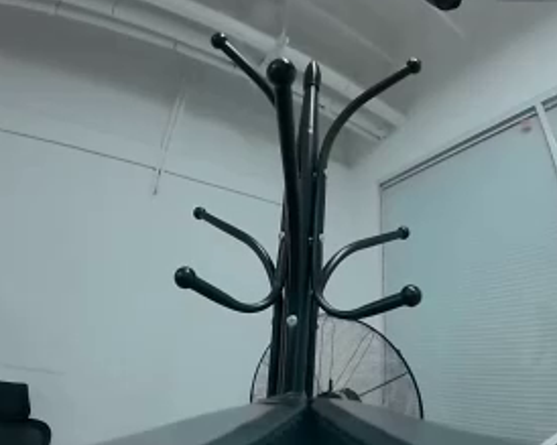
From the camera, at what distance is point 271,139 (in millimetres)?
2090

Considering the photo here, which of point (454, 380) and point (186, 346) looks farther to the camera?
point (186, 346)

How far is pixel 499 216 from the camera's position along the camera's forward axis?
4.030 ft

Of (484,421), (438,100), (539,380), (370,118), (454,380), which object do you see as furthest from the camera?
(370,118)

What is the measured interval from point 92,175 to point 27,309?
721 millimetres

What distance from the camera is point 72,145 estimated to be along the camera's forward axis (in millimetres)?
1474

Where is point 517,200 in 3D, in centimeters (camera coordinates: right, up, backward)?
(107.5, 12.6, -116.4)

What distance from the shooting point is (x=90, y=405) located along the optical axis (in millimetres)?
1127

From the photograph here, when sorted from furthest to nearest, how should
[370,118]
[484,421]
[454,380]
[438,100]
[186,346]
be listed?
[370,118] > [438,100] > [186,346] > [454,380] > [484,421]

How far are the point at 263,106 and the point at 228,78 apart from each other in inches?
12.43

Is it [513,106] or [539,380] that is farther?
[513,106]

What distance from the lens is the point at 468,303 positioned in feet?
4.095

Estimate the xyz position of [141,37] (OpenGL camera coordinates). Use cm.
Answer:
(-72.4, 97.6, -145.7)

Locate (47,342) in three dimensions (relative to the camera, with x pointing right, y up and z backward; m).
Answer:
(-1.038, -0.503, -1.142)

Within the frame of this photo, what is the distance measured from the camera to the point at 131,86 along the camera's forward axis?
174.0 cm

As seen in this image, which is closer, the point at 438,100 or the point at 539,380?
the point at 539,380

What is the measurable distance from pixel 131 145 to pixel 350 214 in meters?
1.465

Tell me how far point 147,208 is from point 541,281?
1872mm

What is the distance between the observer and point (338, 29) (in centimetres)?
190.0

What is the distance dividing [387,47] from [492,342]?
7.123 feet

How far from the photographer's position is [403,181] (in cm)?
183.8

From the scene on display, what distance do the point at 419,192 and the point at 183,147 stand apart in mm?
1409

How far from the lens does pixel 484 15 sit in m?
1.532
